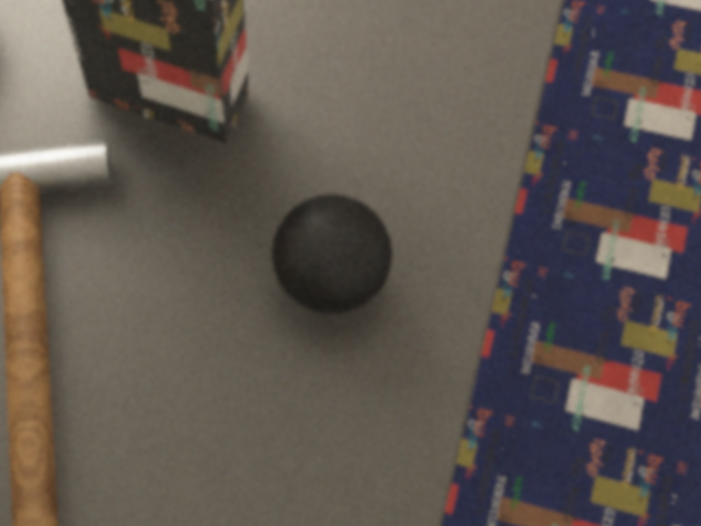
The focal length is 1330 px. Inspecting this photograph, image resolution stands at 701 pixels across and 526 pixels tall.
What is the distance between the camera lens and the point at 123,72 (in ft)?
2.520

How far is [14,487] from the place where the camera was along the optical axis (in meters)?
0.701

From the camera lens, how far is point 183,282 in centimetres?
77.2

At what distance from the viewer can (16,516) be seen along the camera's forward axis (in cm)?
69.4

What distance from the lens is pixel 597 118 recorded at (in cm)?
181.2

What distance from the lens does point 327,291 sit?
0.721 m

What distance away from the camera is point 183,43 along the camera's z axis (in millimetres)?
713
